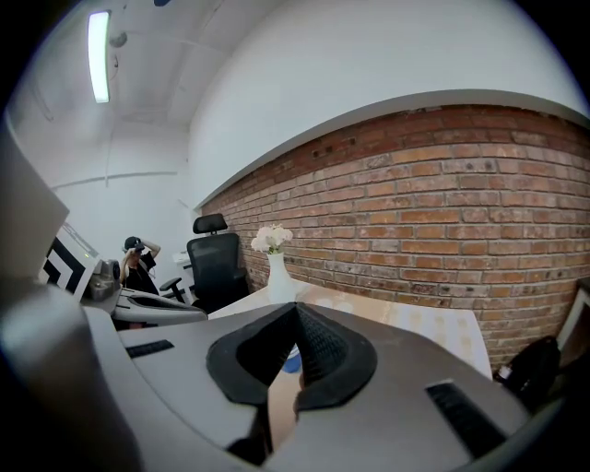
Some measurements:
Prompt: The surface at [340, 219] is how far from the camera, in cm? Just the number.
Response: 63.6

Prompt: What distance separates the surface at [251, 192] from the point near [291, 361], in cm? Just the number.
Response: 108.4

Prompt: closest to cam between the point near [291, 361] and the surface at [380, 303]?
Response: point near [291, 361]

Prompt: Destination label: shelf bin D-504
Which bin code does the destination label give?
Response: The label gives bin code D-504.

Prompt: What depth does the camera see the surface at [251, 192] at, in cm? Just the number.
Response: 105.8

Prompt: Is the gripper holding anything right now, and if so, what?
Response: Nothing that can be seen

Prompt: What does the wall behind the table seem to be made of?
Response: Its lower part appears to be made of reddish-brown bricks, with a smooth white surface above.

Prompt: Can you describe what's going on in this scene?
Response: A fisheye view looks past a grey gripper with black jaws toward a table with a white vase of pale flowers. Behind it are a brick wall with white above, a black office chair, and a person in a dark cap with raised arms on the left. A long ceiling light glows at the upper left, and a dark bag sits at the lower right.

